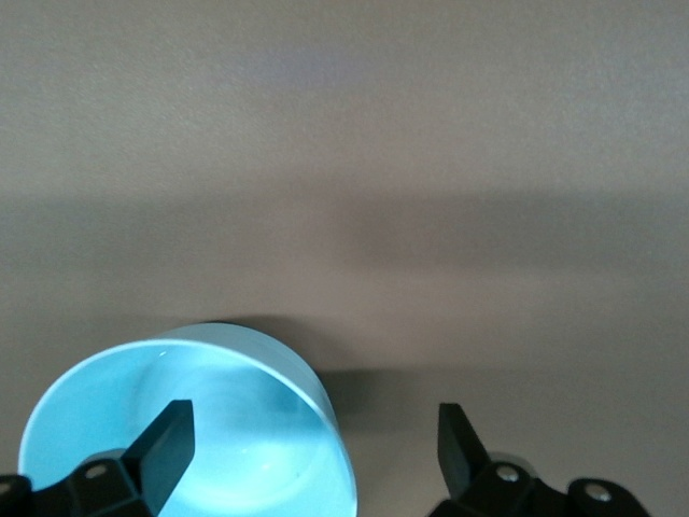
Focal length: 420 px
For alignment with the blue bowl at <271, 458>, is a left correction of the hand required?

yes

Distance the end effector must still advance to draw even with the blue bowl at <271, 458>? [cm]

2.5 cm

